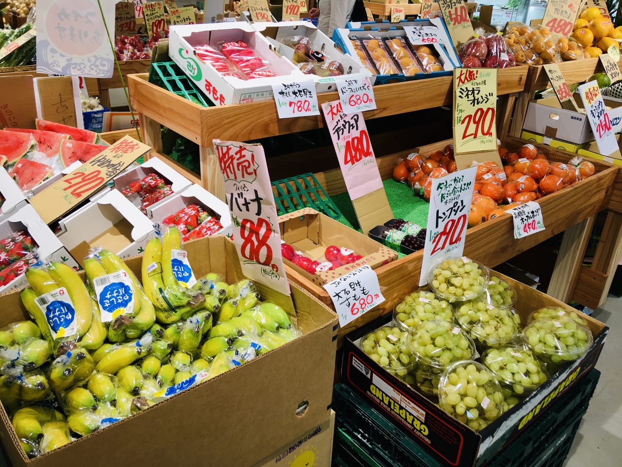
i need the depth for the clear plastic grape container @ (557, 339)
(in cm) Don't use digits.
one hundred seventy-seven centimetres
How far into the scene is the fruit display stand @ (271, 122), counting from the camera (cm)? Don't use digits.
one hundred ninety-two centimetres
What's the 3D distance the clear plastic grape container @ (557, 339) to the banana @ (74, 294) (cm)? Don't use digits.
one hundred twenty-three centimetres
